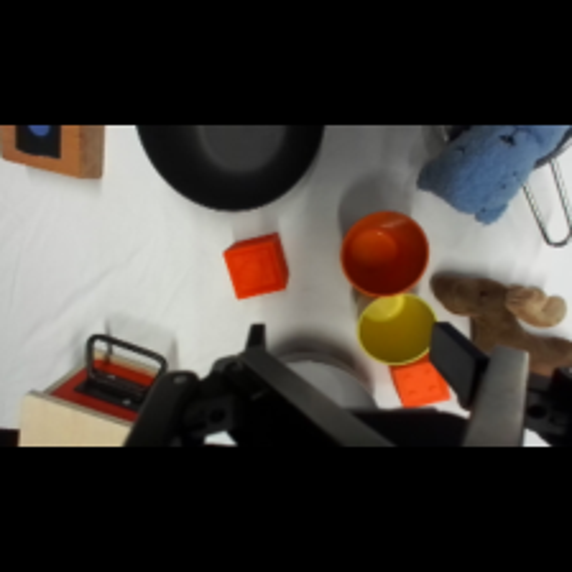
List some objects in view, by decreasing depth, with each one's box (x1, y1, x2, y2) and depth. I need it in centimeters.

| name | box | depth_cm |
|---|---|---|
| red block | [391, 358, 452, 409] | 37.6 |
| yellow cup | [358, 294, 437, 365] | 36.9 |
| orange cup | [342, 212, 429, 296] | 36.5 |
| black pan | [138, 125, 324, 212] | 34.9 |
| wooden box | [20, 355, 156, 447] | 33.7 |
| red block | [225, 235, 289, 299] | 33.6 |
| brown plush toy | [432, 276, 572, 378] | 33.4 |
| wooden box | [0, 125, 105, 179] | 32.2 |

